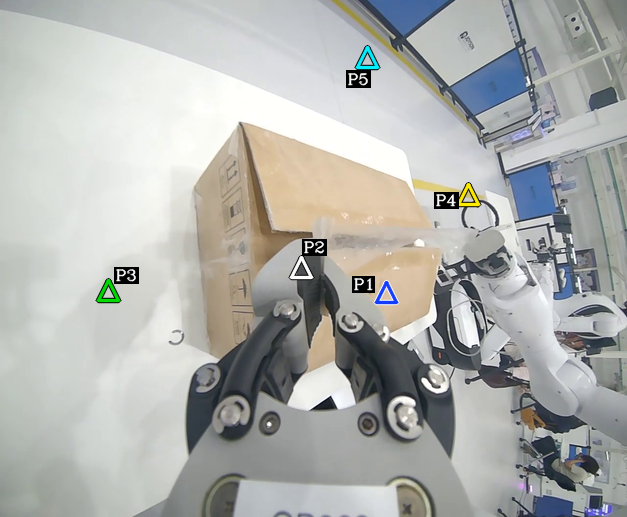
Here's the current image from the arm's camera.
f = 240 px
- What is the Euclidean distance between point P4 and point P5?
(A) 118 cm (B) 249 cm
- B
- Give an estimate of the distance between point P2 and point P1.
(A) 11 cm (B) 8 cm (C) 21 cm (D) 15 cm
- C
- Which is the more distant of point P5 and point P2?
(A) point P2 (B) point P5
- B
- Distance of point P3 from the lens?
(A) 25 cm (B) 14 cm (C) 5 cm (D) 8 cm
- A
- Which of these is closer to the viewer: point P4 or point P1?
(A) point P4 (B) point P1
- B
